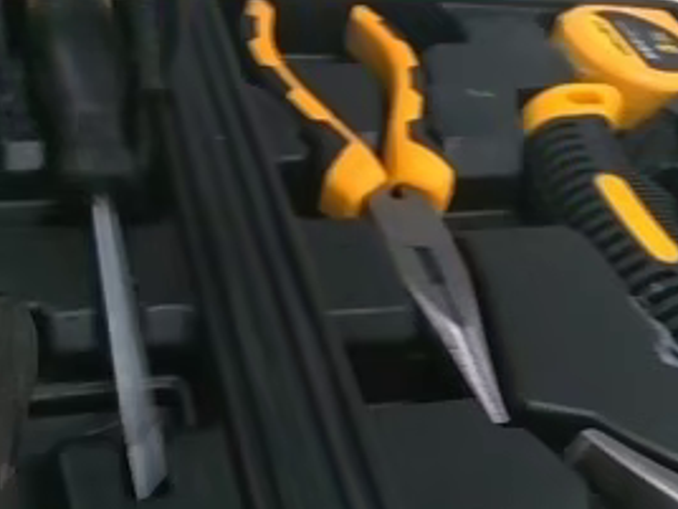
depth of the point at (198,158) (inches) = 9.3
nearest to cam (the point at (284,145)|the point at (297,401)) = point at (297,401)
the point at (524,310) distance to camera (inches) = 8.8
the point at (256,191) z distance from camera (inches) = 9.2
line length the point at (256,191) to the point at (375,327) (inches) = 1.7
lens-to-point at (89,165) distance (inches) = 9.2
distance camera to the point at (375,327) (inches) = 8.6
